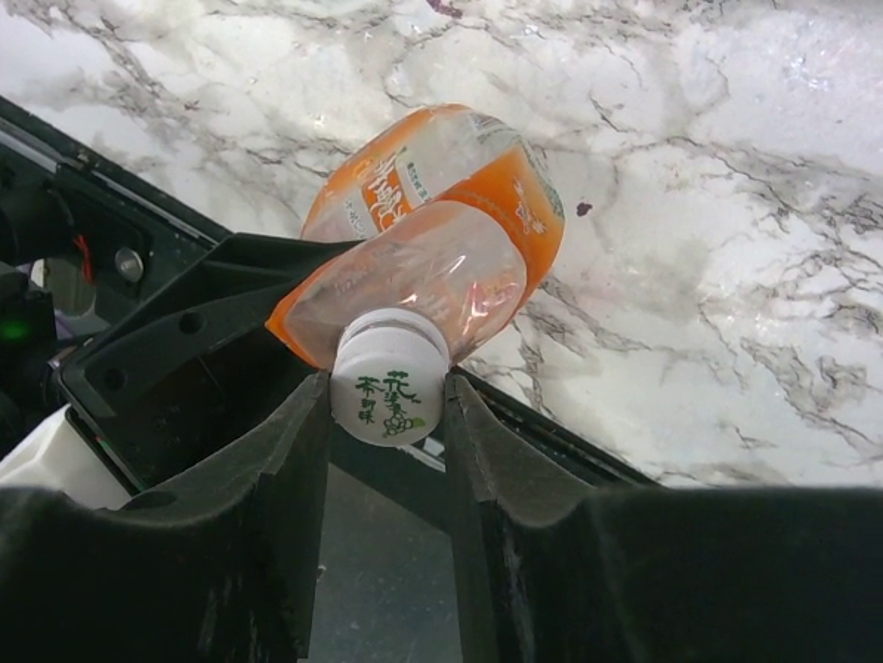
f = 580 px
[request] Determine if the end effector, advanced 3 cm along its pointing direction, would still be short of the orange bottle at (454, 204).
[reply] yep
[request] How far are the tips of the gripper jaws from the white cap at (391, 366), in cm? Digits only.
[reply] 0.8
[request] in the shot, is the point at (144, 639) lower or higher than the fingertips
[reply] lower
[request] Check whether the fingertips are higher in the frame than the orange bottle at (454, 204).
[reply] nope
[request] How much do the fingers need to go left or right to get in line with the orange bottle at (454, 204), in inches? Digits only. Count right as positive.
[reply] 0.7
